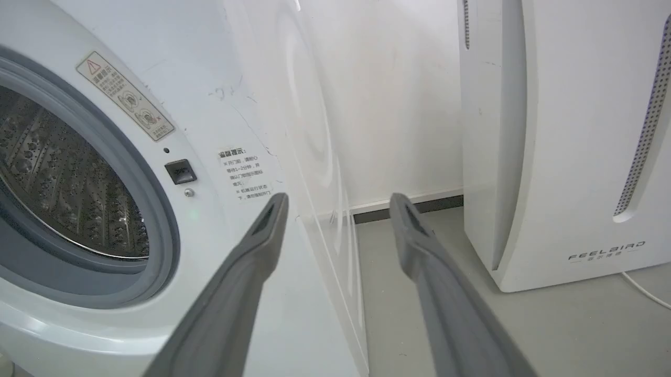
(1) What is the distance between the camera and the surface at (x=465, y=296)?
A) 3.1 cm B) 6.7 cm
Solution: B) 6.7 cm
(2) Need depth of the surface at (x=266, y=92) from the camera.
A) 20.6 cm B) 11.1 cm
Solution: A) 20.6 cm
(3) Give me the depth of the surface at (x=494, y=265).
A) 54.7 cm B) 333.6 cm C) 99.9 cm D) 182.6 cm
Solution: A) 54.7 cm
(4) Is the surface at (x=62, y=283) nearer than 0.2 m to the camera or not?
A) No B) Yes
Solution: A) No
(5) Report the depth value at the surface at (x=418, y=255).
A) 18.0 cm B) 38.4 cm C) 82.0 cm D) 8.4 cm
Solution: D) 8.4 cm
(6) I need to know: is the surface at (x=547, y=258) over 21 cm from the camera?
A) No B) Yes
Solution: B) Yes
